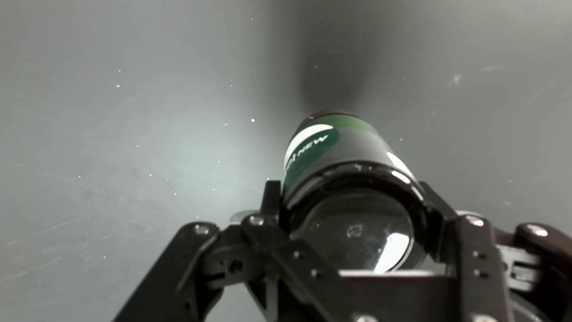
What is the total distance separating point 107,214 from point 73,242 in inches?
1.94

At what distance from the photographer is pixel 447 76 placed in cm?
31.4

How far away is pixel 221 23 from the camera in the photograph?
287mm

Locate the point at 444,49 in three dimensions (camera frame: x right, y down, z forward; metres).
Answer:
(0.144, -0.101, 0.306)

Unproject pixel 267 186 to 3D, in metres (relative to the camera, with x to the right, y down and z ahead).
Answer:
(-0.009, 0.011, 0.153)

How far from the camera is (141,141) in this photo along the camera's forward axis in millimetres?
313

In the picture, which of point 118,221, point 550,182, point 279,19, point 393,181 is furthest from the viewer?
point 550,182

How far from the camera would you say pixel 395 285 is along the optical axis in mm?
92

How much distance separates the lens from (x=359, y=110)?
1.045 ft

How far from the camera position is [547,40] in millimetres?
309

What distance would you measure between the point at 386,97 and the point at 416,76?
0.03 m

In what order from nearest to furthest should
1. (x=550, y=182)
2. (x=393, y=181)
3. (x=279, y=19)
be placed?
1. (x=393, y=181)
2. (x=279, y=19)
3. (x=550, y=182)

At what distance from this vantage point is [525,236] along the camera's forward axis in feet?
0.38

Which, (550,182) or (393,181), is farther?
(550,182)

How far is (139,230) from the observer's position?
0.34m

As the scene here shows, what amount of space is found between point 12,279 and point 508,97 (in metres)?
0.53

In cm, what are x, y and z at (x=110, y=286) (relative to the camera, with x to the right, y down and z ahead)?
(-18.8, 13.4, 35.9)

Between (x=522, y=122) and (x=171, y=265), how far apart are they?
364 mm

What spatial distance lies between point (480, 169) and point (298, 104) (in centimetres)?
20.2

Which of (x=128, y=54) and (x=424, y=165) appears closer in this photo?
(x=128, y=54)

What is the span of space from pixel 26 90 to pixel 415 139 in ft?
1.18

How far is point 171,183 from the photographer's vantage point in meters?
0.33
